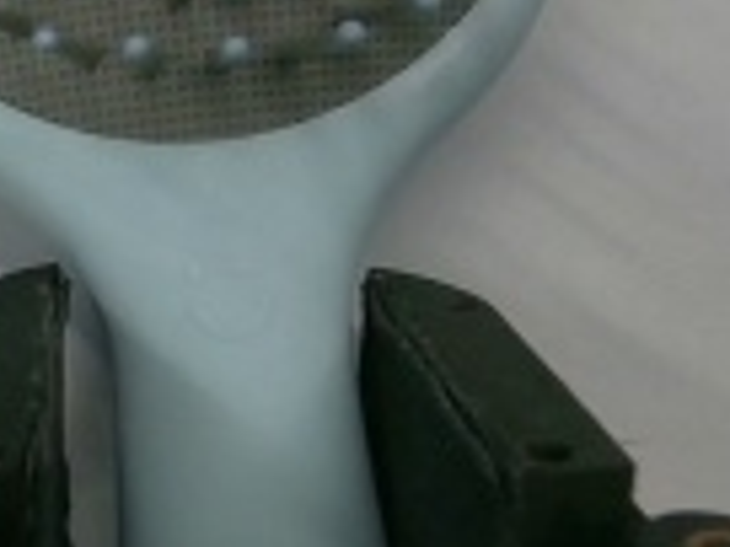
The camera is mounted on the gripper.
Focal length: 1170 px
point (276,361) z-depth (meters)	0.09
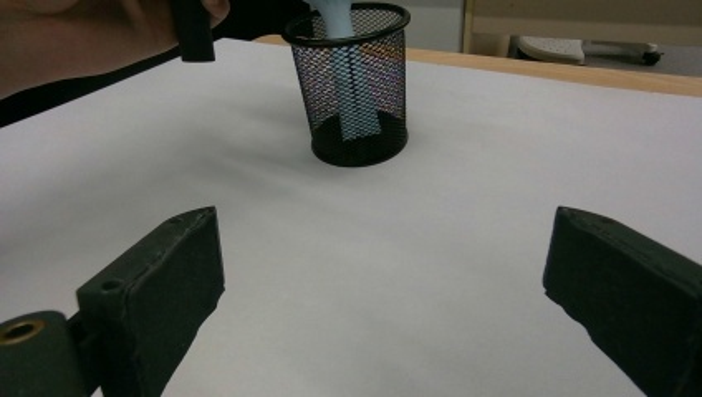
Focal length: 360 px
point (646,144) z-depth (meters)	0.26
